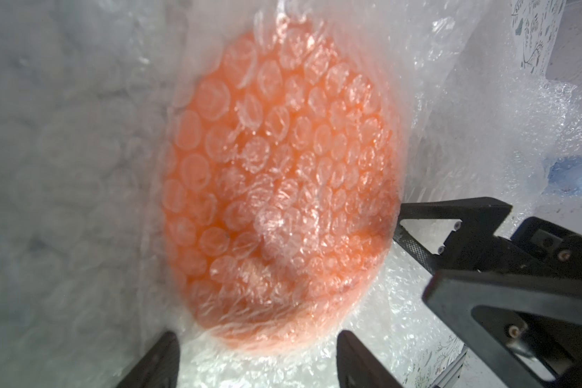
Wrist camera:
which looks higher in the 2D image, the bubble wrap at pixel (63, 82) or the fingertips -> the bubble wrap at pixel (63, 82)
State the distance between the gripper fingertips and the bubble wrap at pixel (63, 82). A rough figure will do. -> 10 cm
